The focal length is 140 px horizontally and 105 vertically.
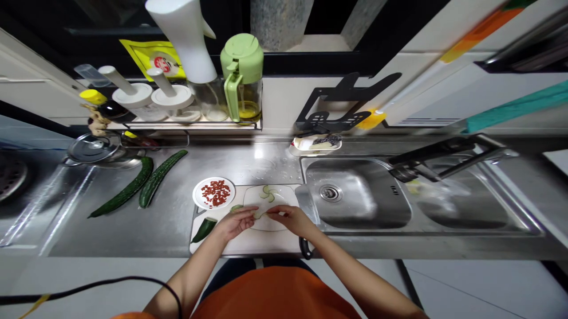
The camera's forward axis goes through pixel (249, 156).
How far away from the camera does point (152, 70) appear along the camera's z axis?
228 millimetres

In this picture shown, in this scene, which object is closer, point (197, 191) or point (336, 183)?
point (197, 191)

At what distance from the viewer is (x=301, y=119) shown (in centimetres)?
46.6

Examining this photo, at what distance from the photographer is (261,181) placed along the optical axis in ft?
1.784

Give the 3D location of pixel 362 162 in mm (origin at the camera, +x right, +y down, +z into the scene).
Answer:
(503, 36, 626)

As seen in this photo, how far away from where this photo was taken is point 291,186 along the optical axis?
0.520 metres

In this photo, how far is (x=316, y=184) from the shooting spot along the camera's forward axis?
73.0 cm

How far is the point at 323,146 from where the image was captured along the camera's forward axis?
1.743ft

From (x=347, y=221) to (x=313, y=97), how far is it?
0.688 meters

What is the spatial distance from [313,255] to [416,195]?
670 millimetres

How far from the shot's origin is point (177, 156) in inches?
22.74

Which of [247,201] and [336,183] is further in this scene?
[336,183]

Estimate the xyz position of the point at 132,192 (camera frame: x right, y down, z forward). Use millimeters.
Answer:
(-428, 171, 513)

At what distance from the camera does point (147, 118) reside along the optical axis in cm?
33.5

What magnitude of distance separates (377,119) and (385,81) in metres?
0.171

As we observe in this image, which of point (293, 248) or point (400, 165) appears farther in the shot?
point (400, 165)

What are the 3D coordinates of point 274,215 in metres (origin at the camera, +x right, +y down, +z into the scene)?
(0.062, 0.197, 0.356)

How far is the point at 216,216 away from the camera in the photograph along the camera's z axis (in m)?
0.477

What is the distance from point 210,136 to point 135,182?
14.26 inches

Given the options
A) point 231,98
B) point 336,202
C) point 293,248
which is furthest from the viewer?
point 336,202

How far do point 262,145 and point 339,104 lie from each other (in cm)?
32.4

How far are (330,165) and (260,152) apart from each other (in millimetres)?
372

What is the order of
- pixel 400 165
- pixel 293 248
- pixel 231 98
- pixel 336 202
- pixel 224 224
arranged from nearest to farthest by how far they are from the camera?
pixel 231 98 < pixel 224 224 < pixel 293 248 < pixel 400 165 < pixel 336 202
